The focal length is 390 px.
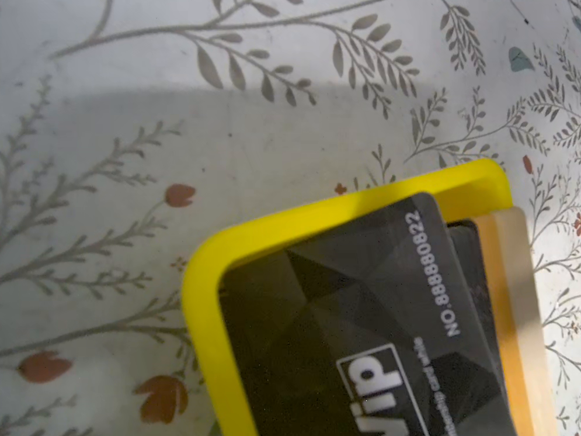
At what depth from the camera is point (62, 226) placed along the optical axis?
0.327 feet

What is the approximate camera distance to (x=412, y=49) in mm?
148

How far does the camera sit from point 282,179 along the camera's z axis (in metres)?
0.122

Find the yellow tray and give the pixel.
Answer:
(204, 296)

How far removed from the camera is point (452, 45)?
0.523ft

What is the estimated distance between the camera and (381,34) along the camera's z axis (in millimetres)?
142

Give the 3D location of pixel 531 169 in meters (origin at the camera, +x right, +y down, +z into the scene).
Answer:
(0.123, -0.025, 0.181)

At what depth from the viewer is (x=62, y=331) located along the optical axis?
0.098 metres

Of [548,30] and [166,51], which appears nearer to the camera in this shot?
[166,51]

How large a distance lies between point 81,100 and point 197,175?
2.7 centimetres

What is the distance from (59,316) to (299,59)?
0.088 metres

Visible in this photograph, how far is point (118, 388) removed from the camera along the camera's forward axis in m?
0.100

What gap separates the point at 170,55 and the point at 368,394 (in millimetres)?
90

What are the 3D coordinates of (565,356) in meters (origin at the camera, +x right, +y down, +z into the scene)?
(0.154, 0.073, 0.187)

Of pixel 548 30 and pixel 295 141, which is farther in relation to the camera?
pixel 548 30

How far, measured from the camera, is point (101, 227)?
0.102m

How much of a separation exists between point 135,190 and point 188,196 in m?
0.012

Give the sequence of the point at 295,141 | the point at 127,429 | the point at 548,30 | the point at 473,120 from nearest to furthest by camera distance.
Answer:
the point at 127,429 → the point at 295,141 → the point at 473,120 → the point at 548,30
